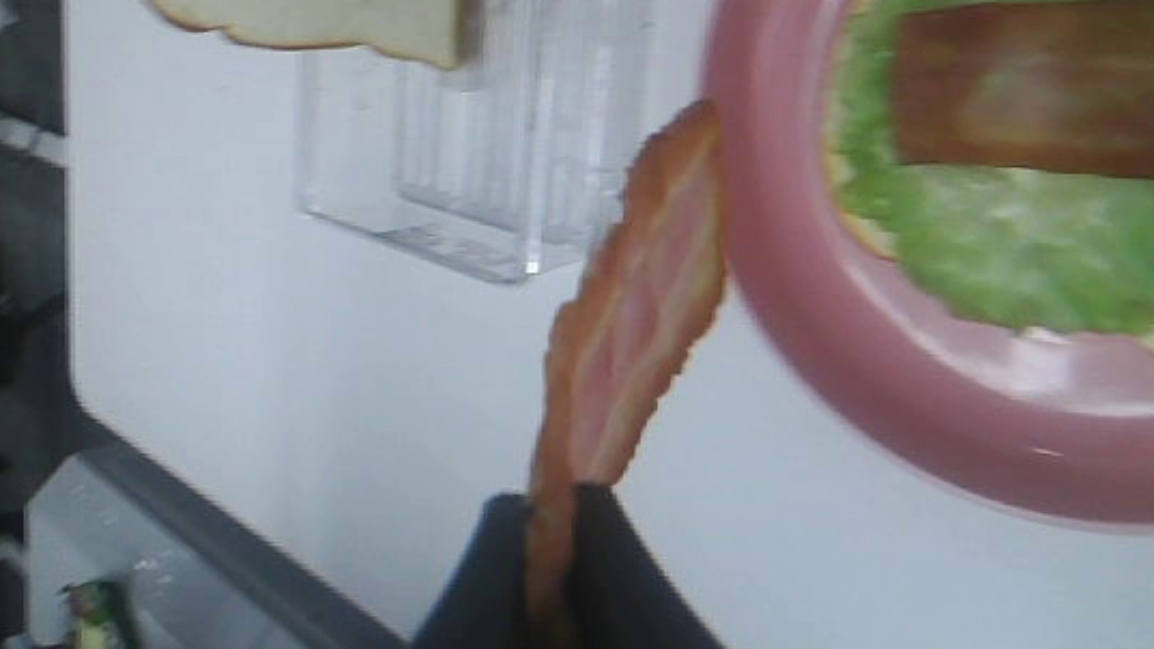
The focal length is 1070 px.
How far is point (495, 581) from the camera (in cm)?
9.5
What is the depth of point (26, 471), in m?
2.524
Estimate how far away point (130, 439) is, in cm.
69.3
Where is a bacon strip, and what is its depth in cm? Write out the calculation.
Pixel: (1101, 87)
Edge pixels: (1055, 3), (1055, 170)
Span in the image = 170 - 3 = 167 px
True span: about 4.1 cm
Depth = focal length * true span / span in the image = 1070 * 4.1 / 167 = 26.3 cm
